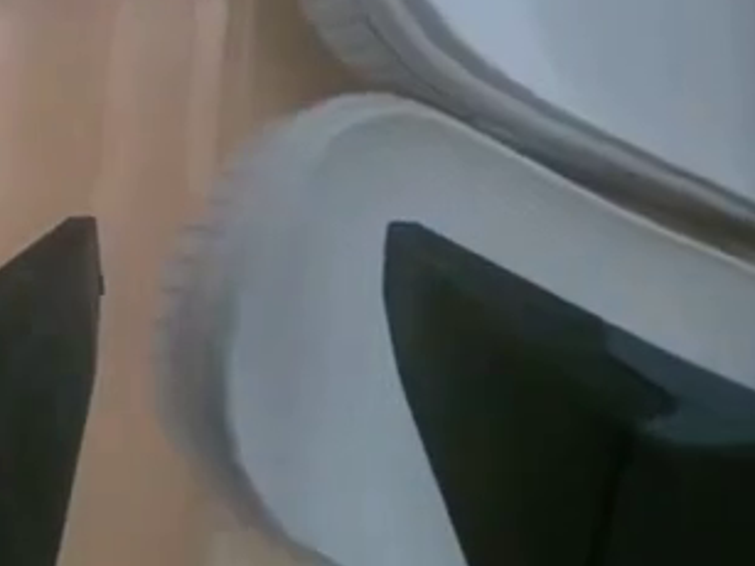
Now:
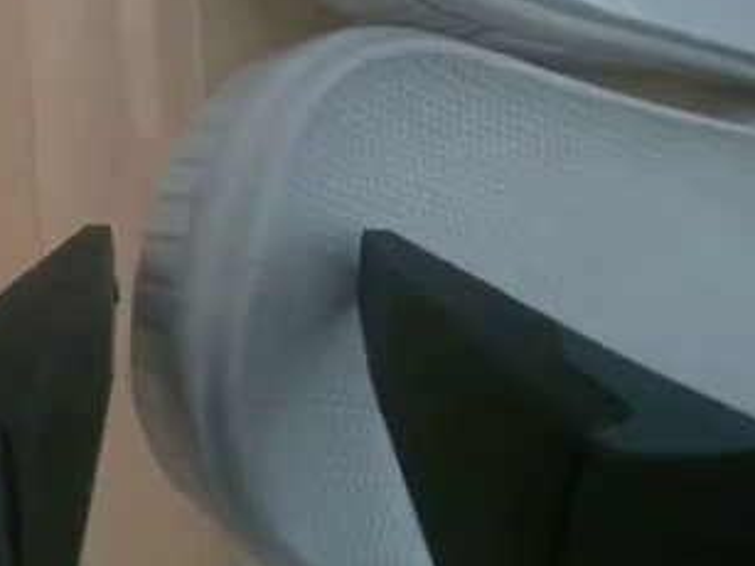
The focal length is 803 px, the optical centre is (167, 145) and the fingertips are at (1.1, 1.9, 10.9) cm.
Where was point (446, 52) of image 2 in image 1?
[439, 123]
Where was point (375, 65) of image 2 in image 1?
[383, 121]
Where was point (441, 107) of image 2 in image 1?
[435, 165]
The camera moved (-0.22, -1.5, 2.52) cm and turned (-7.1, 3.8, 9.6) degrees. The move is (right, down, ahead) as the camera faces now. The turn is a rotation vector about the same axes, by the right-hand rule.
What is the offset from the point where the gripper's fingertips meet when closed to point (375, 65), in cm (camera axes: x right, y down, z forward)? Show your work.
Same point in image 1: (383, 121)
Lens distortion: small
With the camera's turn undone = (383, 121) rotated by (7.1, -3.8, -9.6) degrees = (314, -9)
Disparity in y = -9 - 65 = -74 px
Pixels from centre = -9 - 145 = -154 px
Depth = (focal length * move down - pixels from centre * move ahead) / disparity = (803 * (-1.5) - (-154) * 2.52) / (-74) = (-1204.5 - (-388.08)) / (-74) = -816.42 / (-74) = 11.0 cm
Right of the camera = (x - centre x) * depth / focal length = (375 - 167) * 11.0 / 803 = 2.8 cm
Down from the camera = (y - centre y) * depth / focal length = (65 - 145) * 11.0 / 803 = -1.1 cm
From the fingertips = (right, down, depth) - fingertips = (2.8, -1.1, 11.0) - (1.1, 1.9, 10.9) = (1.7, -3.0, 0.1) cm
Between the fingers? no
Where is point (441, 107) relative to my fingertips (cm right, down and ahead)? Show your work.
Same point in image 1: (435, 165)
Lens distortion: small
With the camera's turn undone = (435, 165) rotated by (7.1, -3.8, -9.6) degrees = (370, 26)
Disparity in y = 26 - 107 = -81 px
Pixels from centre = 26 - 145 = -119 px
Depth = (focal length * move down - pixels from centre * move ahead) / disparity = (803 * (-1.5) - (-119) * 2.52) / (-81) = (-1204.5 - (-299.88)) / (-81) = -904.62 / (-81) = 11.2 cm
Right of the camera = (x - centre x) * depth / focal length = (441 - 167) * 11.2 / 803 = 3.8 cm
Down from the camera = (y - centre y) * depth / focal length = (107 - 145) * 11.2 / 803 = -0.5 cm
From the fingertips = (right, down, depth) - fingertips = (3.8, -0.5, 11.2) - (1.1, 1.9, 10.9) = (2.7, -2.4, 0.3) cm
Between the fingers? no
